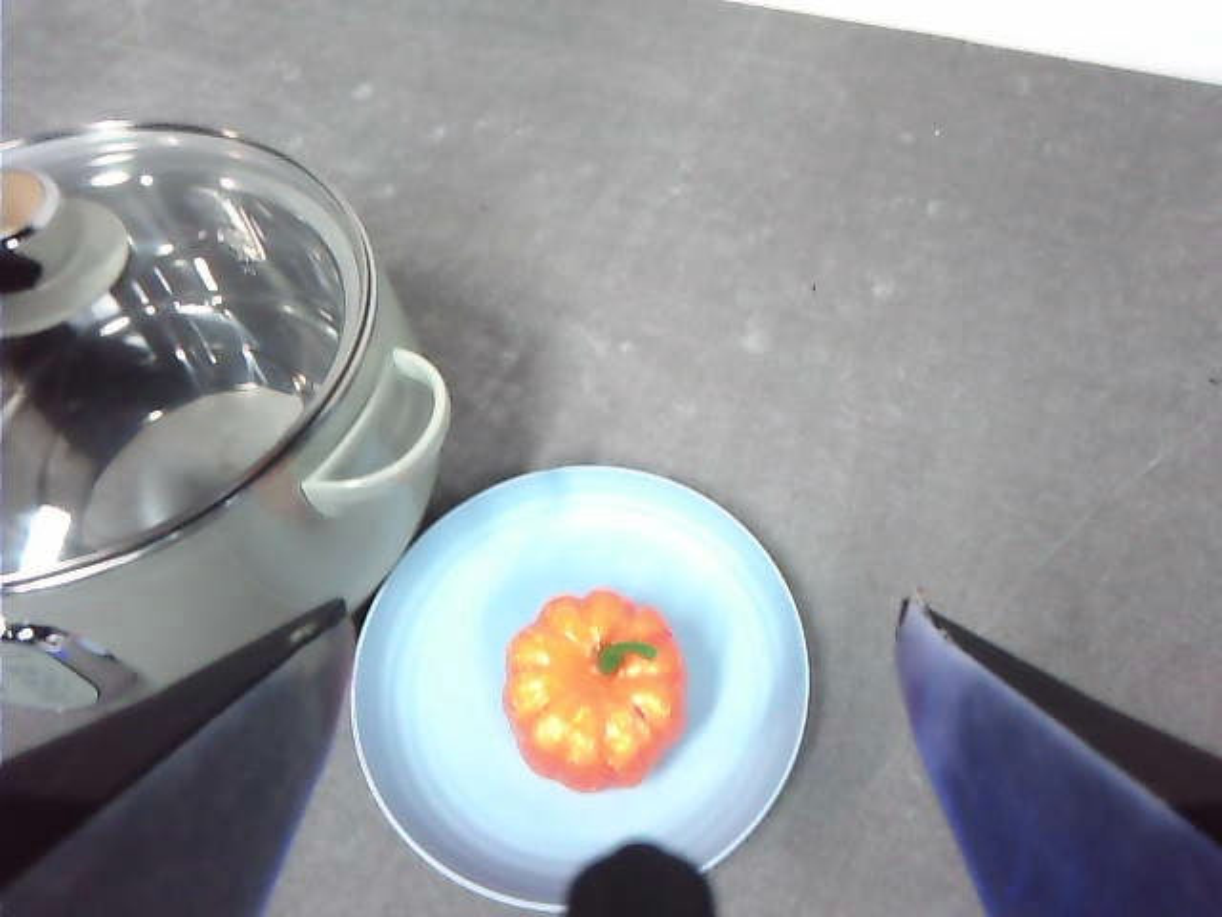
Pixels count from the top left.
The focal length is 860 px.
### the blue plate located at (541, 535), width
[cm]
19.8 centimetres

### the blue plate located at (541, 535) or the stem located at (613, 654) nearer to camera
the stem

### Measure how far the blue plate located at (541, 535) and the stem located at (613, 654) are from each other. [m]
0.110 metres

